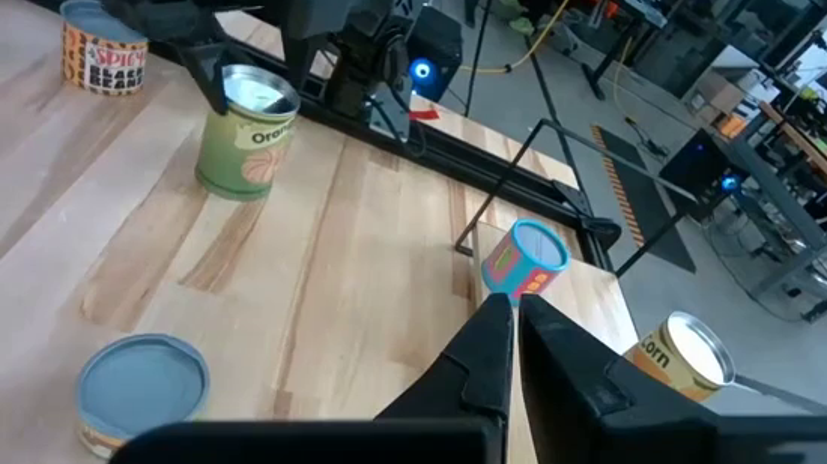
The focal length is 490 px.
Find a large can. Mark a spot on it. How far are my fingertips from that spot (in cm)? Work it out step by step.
Where the fingertips would meet: at (524, 323), depth ~ 10.9 cm
Large can: at (248, 132), depth ~ 39.7 cm
Ahead = object depth - fingertip depth = 39.7 - 10.9 = 28.8 cm
Right of the fingertips ~ -19.6 cm
Down from the fingertips ~ -10.6 cm
Total distance = sqrt(ahead**2 + right**2 + down**2) = sqrt(28.8**2 + (-19.6)**2 + (-10.6)**2) = 36.4 cm
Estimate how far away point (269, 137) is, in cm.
40.9
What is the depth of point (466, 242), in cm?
57.3
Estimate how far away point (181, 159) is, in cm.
44.7
